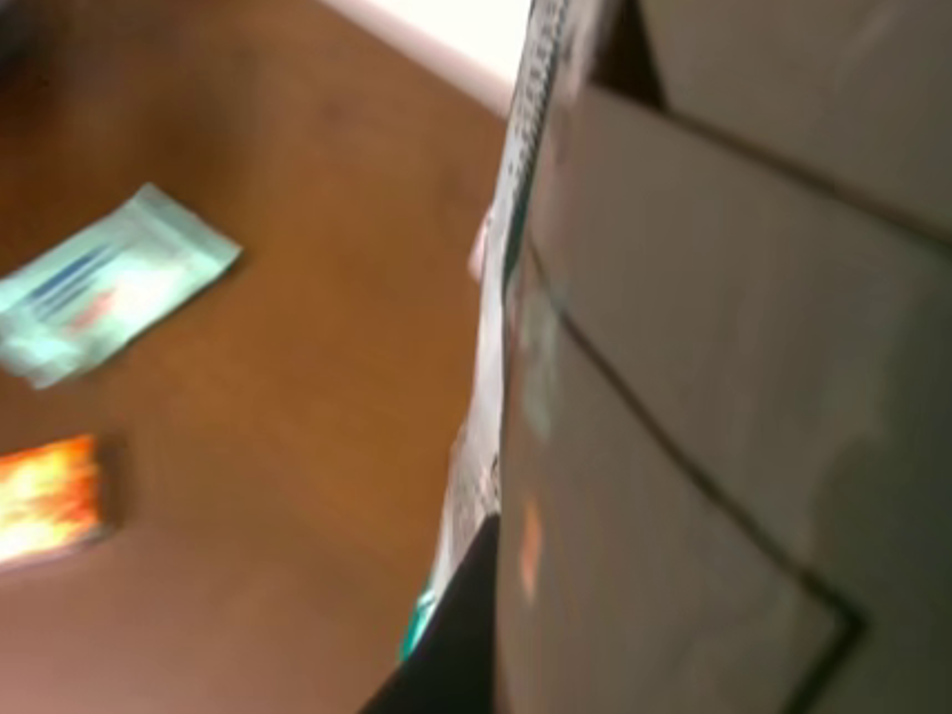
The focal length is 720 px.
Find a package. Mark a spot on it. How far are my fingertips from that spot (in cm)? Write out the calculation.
Where the fingertips would meet: pixel (542, 576), depth: about 9.5 cm
Package: pixel (58, 313), depth: about 41.5 cm
Forward = object depth - fingertip depth = 41.5 - 9.5 = 32.0 cm
Right of the fingertips: about -28.1 cm
Down from the fingertips: about -3.4 cm
Straight-line distance = sqrt(forward^2 + right^2 + down^2) = sqrt(32.0^2 + (-28.1)^2 + (-3.4)^2) = 42.7 cm
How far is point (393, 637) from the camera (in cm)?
39.8
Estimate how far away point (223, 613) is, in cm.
38.8
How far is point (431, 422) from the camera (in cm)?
46.1
